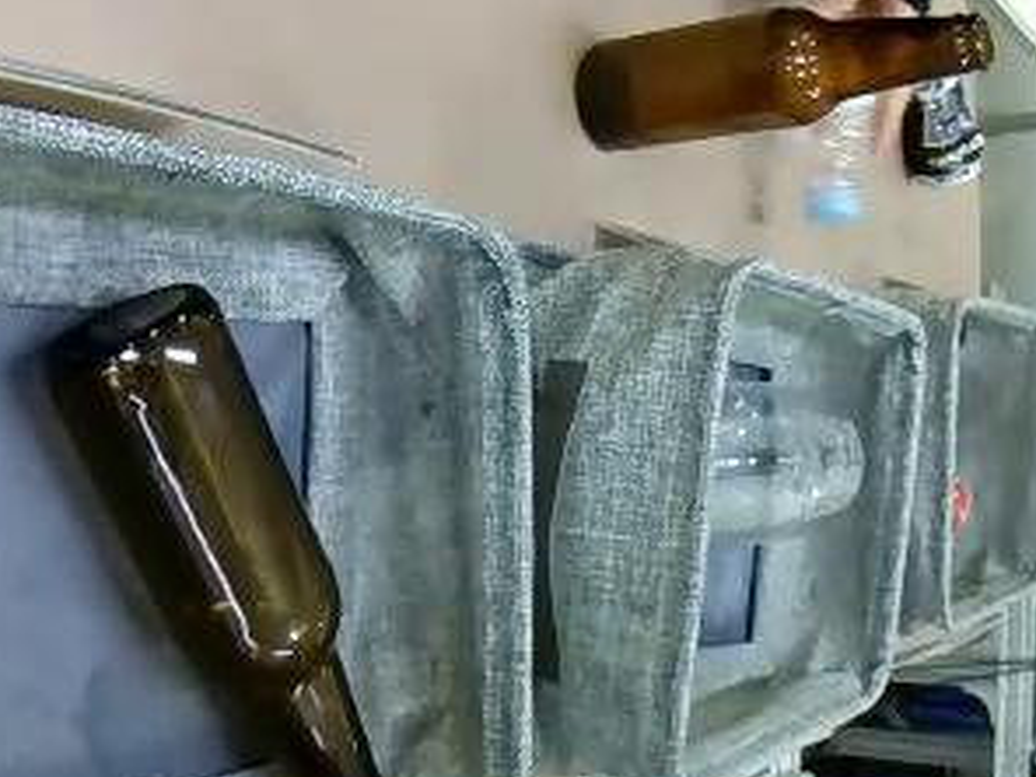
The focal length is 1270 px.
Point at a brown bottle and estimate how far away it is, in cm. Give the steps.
Location: (222, 547)
Opposite edges: (157, 605), (317, 534)
Size in pixels = sqrt((317 - 157)^2 + (605 - 534)^2) = 175 px
Real size ≈ 5.5 cm
Depth = focal length * real size / size in pixels = 1270 * 5.5 / 175 = 39.9 cm
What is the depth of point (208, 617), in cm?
38.3
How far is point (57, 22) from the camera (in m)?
0.360
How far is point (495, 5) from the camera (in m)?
0.530
